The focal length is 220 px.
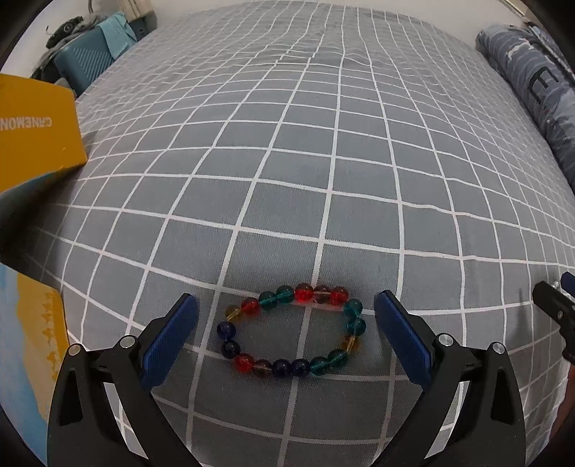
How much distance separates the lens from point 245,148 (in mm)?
161

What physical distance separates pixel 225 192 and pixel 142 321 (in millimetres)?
98

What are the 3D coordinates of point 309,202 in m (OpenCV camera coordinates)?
(0.014, -0.021, 0.136)

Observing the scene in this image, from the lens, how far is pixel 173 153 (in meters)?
0.164

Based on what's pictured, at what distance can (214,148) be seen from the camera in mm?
164

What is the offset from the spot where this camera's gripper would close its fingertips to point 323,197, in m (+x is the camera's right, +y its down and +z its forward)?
(0.024, -0.059, 0.007)

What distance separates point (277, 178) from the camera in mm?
145

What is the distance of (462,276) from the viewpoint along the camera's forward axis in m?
0.107

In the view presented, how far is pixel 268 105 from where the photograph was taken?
0.636 feet

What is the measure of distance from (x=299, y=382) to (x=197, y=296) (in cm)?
6.8

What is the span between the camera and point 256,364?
0.090 metres

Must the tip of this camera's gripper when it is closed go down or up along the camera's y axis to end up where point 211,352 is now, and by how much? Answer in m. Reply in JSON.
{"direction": "down", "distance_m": 0.024}

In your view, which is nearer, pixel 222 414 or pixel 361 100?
pixel 222 414

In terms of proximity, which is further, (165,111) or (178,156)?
(165,111)

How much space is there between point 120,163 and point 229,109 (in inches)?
4.89

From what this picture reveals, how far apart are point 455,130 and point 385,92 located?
0.101 metres

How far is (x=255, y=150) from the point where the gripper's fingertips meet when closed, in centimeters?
10.7

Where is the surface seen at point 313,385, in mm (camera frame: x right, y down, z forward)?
(13, 71, 88)

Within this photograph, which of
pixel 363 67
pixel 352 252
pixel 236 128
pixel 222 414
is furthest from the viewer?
pixel 363 67

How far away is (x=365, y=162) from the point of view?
0.152 metres

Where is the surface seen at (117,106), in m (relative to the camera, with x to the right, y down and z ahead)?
(-0.298, -0.228, 0.252)

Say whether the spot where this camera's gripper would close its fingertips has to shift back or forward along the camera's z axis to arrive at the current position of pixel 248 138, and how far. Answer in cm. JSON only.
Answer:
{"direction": "forward", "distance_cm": 3.7}

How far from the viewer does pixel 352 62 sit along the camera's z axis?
26.3 cm

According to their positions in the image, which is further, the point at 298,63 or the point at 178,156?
the point at 298,63

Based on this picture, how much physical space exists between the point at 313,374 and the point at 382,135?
18.9cm

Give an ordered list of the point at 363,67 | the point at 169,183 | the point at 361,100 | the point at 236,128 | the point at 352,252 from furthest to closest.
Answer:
the point at 363,67
the point at 361,100
the point at 236,128
the point at 169,183
the point at 352,252

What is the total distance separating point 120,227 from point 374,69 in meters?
0.386
